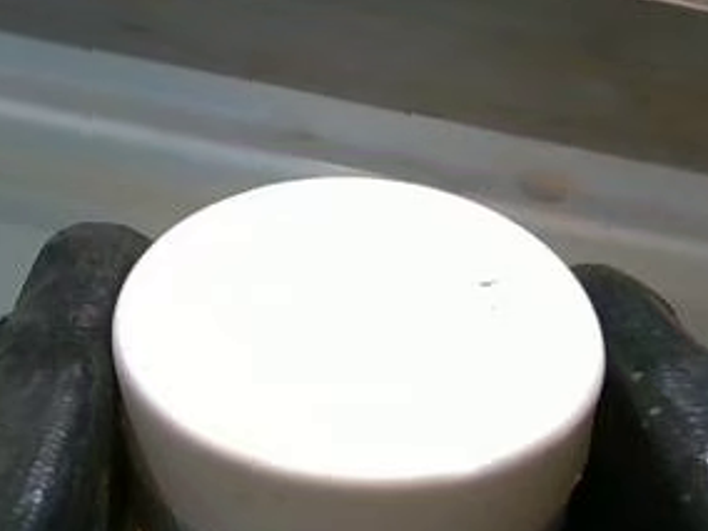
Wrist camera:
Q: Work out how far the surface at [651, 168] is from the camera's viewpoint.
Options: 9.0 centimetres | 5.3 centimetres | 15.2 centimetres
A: 15.2 centimetres
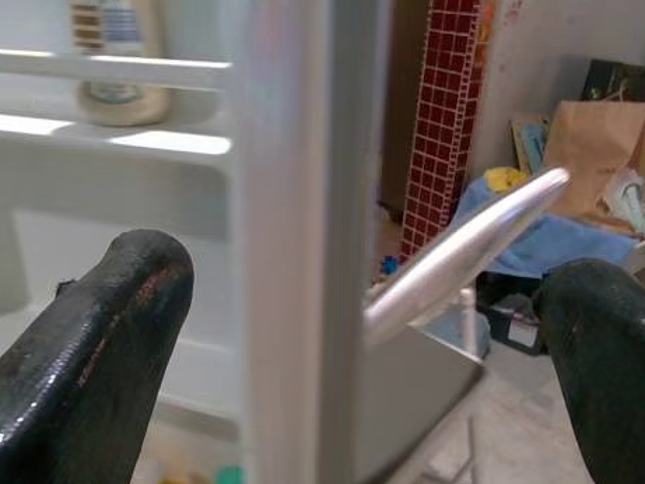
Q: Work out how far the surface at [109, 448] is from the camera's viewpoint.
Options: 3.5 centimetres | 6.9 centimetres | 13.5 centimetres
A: 6.9 centimetres
